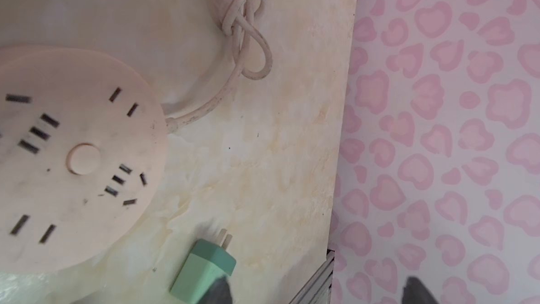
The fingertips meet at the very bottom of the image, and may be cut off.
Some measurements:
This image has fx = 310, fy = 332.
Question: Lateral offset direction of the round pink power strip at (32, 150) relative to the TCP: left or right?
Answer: The answer is left.

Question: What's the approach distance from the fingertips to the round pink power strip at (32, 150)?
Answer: Close to 5 centimeters.

